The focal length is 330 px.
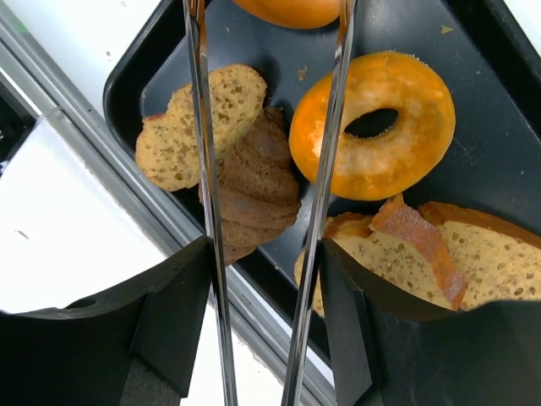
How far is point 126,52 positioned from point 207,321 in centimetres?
25.3

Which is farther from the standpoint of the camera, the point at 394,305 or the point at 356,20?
the point at 356,20

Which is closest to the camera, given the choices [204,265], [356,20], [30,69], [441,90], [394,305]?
[394,305]

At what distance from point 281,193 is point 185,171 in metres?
0.08

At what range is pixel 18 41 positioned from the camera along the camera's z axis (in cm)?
27.3

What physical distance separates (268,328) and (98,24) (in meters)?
0.30

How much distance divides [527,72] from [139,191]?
0.30m

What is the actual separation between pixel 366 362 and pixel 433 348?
0.03 m

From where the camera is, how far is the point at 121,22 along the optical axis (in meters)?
0.24

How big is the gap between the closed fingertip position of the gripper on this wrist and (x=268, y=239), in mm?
85

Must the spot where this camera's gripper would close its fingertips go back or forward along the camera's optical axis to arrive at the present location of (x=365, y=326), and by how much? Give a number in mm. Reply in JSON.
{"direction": "back", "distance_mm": 80}

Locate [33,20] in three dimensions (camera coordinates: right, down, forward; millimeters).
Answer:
(-192, -141, 258)

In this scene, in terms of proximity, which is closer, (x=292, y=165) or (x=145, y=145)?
(x=145, y=145)

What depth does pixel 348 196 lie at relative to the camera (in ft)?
0.71

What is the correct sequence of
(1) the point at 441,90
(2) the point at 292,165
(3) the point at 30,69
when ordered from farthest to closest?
(3) the point at 30,69 → (2) the point at 292,165 → (1) the point at 441,90

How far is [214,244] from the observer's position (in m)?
0.14

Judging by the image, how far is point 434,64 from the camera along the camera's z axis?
200mm

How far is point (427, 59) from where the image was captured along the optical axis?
0.20m

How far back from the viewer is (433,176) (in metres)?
0.23

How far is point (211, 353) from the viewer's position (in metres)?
0.36

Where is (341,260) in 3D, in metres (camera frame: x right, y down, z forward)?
(0.021, 0.020, 0.110)

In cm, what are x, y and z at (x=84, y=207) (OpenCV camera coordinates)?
(-18.9, 0.7, 32.0)

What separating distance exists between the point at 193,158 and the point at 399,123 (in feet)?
0.46

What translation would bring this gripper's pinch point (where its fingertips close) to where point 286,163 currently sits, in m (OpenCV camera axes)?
(0.012, -0.044, 0.077)

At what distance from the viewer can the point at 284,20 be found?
0.18 metres

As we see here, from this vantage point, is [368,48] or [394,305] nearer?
[394,305]

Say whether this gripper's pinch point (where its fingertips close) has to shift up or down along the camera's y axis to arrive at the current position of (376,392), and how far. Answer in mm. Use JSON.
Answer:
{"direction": "down", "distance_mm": 22}
